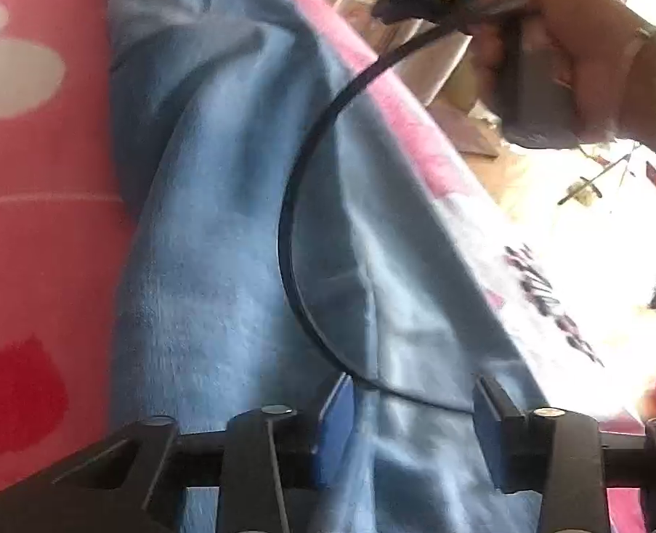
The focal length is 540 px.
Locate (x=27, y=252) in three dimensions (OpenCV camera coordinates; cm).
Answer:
(-13.4, -0.6, 21.5)

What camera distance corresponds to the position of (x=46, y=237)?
0.225 meters

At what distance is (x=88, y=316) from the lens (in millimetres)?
211

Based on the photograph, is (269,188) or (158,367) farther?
(269,188)

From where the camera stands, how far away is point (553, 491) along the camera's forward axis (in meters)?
0.071

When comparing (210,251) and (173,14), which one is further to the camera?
(173,14)

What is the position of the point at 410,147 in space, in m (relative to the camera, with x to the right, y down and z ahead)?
(0.065, -0.097, 0.430)

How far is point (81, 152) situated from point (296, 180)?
0.396 feet

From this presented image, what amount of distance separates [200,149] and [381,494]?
19.2 centimetres

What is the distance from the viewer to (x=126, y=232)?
0.822ft

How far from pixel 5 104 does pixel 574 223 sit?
1761 millimetres

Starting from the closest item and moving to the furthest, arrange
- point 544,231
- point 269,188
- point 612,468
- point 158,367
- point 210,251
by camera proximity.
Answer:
point 612,468 < point 158,367 < point 210,251 < point 269,188 < point 544,231

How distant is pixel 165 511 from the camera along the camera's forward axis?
0.079 metres

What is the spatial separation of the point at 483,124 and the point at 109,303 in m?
1.871

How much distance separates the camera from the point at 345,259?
27.7 centimetres

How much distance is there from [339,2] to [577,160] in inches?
49.91

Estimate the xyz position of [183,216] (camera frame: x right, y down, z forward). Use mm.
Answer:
(-69, -23, 252)

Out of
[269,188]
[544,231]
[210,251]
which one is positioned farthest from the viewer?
[544,231]

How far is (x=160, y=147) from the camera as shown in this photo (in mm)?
283

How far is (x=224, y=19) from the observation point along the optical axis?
0.370 metres

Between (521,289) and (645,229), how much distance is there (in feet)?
6.546

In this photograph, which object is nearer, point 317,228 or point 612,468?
point 612,468

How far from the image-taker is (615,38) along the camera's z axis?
19.8cm
